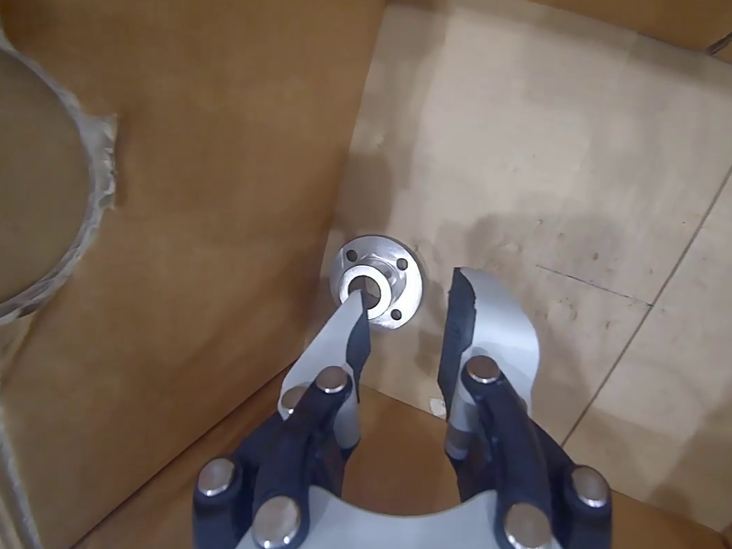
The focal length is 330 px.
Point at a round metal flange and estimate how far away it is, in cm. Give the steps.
Location: (387, 272)
Endpoints: (336, 255), (421, 302)
Size in the image = √((421 - 336)² + (302 - 255)²) = 97 px
True size ≈ 5.6 cm
Depth = focal length · true size / size in the image = 330 · 5.6 / 97 = 19.1 cm
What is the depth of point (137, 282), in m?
0.09
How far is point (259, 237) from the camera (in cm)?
13.4
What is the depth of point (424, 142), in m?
0.17
